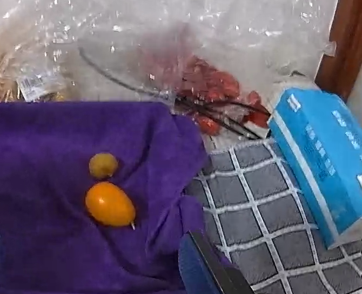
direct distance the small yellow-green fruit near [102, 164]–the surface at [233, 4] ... 303 millimetres
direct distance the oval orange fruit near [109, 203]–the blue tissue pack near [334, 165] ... 197 millimetres
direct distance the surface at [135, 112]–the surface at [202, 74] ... 115 millimetres
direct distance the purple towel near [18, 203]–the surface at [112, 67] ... 169 millimetres
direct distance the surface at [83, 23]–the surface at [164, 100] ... 117 millimetres
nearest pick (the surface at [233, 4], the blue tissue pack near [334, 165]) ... the blue tissue pack near [334, 165]
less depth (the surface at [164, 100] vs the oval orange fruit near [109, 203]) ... the oval orange fruit near [109, 203]
